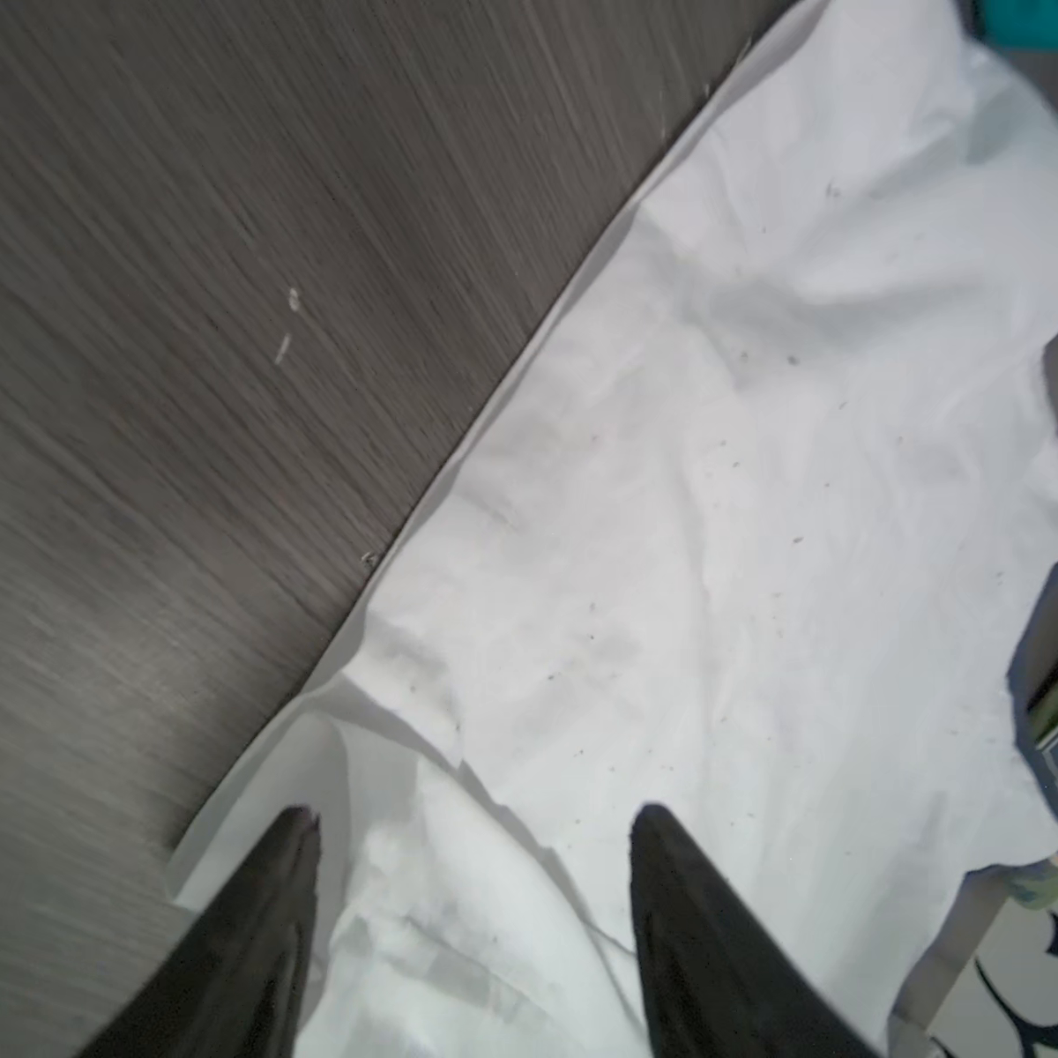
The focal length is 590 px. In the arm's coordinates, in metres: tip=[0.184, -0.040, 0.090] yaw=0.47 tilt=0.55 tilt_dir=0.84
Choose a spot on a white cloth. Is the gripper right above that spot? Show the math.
White cloth: pixel (750, 516)
Going straight down, the gripper lands at: (307, 631)
Gap right in the picture: about 0.177 m
Gap up in the picture: about 0.008 m
Picture right, in the arm's axes = (cos(yaw), sin(yaw)) = (cos(0.47), sin(0.47)) = (0.892, 0.453)
Picture up, in the arm's axes = (-sin(yaw), cos(yaw)) = (-0.453, 0.892)
Move = gap right * picture right + gap up * picture up = 0.177 * (0.892, 0.453) + 0.008 * (-0.453, 0.892) = (0.154, 0.087) m
Goal = tip + move = (0.184, -0.040) + (0.154, 0.087) = (0.338, 0.047) m
Distance to move = sqrt(0.154^2 + 0.087^2) = 0.177 m
Lined up (within 0.02 m)? 0.177 >= 0.02, so no
